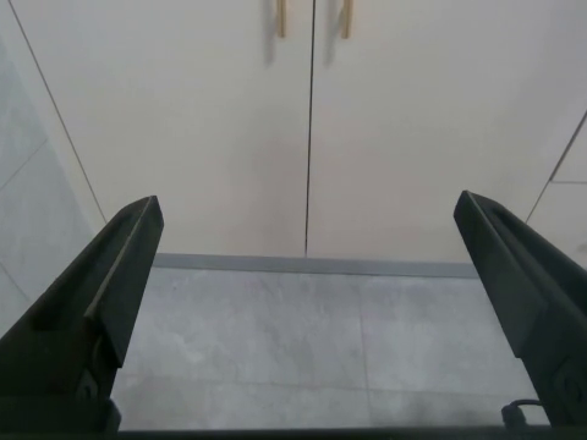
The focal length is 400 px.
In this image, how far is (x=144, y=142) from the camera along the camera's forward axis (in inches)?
26.78

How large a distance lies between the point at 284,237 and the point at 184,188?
23.0 cm

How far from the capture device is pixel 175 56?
58.0cm

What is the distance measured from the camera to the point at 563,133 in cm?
65.2

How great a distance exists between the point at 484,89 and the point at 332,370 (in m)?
0.58

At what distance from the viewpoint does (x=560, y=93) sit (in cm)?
60.6

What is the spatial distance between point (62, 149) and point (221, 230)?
32.8cm

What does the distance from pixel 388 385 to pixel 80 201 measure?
2.331 feet

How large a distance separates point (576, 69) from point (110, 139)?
0.73 m

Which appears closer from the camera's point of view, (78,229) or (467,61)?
(467,61)

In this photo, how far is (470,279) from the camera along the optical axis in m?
0.97

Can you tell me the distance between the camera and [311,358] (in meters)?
0.82

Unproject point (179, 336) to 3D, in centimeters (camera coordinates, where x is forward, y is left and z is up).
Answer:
(85.8, 25.1, -25.6)

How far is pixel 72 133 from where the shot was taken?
67.0 centimetres

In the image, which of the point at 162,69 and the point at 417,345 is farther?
the point at 417,345

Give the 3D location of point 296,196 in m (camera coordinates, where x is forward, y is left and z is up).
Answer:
(0.761, -0.005, 0.045)

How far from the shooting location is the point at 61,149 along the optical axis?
2.261 feet

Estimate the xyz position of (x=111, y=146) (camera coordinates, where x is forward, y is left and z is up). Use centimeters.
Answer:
(68.7, 31.9, 13.0)

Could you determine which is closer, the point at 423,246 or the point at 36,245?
the point at 36,245

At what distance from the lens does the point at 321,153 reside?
0.69 meters

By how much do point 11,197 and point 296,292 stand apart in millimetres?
605
